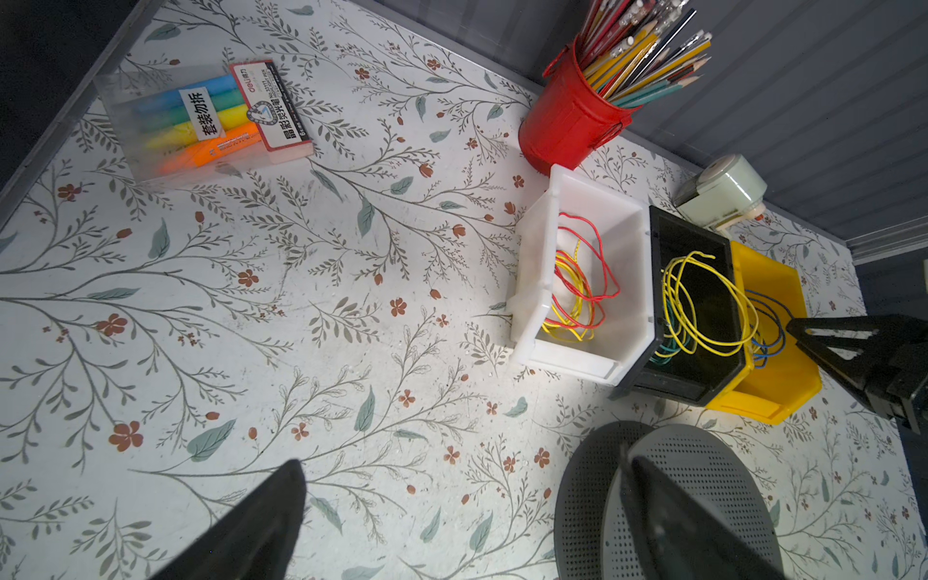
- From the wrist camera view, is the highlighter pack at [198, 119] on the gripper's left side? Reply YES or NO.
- YES.
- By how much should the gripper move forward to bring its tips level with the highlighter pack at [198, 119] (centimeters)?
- 25 centimeters.
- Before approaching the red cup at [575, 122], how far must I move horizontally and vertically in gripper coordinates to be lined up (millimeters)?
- 123 millimeters right, 82 millimeters up.
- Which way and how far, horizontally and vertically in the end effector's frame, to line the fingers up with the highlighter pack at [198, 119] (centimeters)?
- 23 centimeters left, 9 centimeters up.
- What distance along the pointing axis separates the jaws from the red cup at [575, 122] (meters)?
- 0.32 meters.
